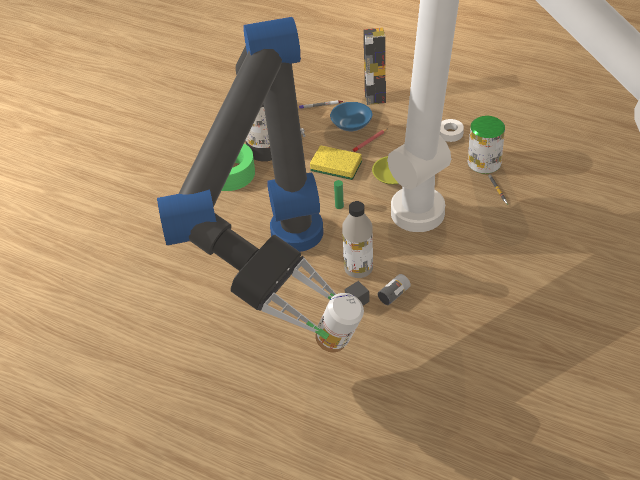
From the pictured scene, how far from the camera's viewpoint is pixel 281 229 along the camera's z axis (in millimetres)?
1995

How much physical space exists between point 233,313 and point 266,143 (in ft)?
1.485

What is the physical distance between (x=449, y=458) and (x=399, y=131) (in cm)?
86.9

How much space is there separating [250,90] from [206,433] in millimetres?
613

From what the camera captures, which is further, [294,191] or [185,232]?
[294,191]

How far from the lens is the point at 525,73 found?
237.7 cm

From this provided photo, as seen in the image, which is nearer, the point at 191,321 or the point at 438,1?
the point at 438,1

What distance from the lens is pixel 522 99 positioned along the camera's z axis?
2307 mm

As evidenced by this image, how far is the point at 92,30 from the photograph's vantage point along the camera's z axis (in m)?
2.607

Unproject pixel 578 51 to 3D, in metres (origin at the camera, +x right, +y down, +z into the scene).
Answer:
(0.649, -0.473, 2.428)

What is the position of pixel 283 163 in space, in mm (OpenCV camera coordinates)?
(-71, -149, 1884)

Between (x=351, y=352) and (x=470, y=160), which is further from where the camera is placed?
(x=470, y=160)

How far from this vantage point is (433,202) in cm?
201.3

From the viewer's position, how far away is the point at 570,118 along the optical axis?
2249 mm

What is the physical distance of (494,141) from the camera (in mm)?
2063

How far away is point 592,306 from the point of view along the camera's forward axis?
6.091 feet

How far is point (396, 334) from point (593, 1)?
73.3 cm
